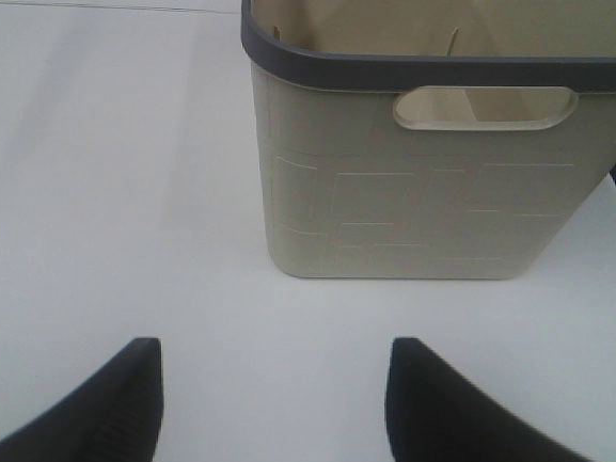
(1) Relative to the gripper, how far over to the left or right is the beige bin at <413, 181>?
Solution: Right: 7.7 centimeters.
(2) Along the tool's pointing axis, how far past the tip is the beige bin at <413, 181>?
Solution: 17.1 centimeters.
